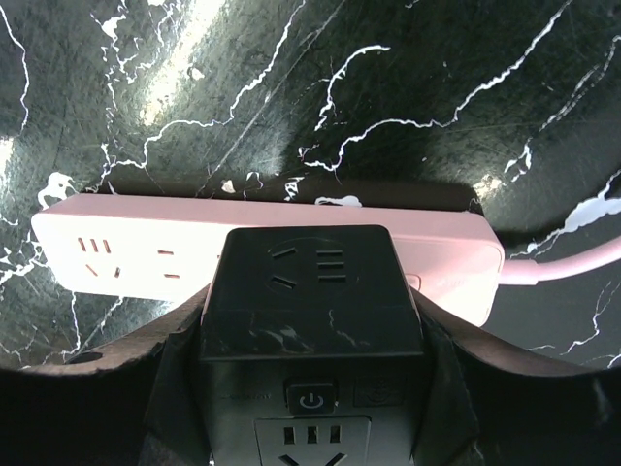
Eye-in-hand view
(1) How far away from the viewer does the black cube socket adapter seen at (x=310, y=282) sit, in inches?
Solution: 4.3in from the camera.
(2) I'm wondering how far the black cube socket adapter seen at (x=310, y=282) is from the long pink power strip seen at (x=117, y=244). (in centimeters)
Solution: About 10.5cm apart.
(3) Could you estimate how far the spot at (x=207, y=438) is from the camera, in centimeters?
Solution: The depth is 10.9cm.
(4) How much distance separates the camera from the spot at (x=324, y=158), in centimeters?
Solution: The spot at (x=324, y=158) sits about 16.0cm away.
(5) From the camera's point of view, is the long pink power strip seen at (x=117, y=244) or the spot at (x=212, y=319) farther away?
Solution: Farther: the long pink power strip seen at (x=117, y=244)
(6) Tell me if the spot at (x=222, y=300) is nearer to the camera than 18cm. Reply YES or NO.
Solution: YES
